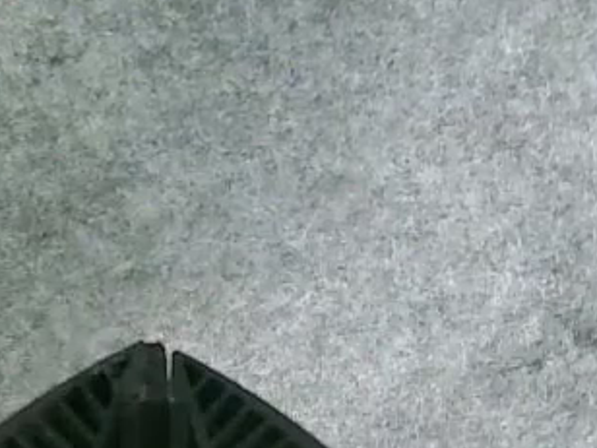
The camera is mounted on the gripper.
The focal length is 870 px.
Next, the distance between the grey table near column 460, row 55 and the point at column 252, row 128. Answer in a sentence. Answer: The grey table near column 460, row 55 and the point at column 252, row 128 are 6 cm apart.
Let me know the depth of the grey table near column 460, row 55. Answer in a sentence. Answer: The grey table near column 460, row 55 appears at a camera distance of 24 cm.
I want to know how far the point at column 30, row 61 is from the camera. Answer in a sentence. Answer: The distance from the camera to the point at column 30, row 61 is 22 cm.
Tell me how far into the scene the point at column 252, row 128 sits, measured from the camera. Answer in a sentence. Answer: The point at column 252, row 128 sits 24 cm from the camera.
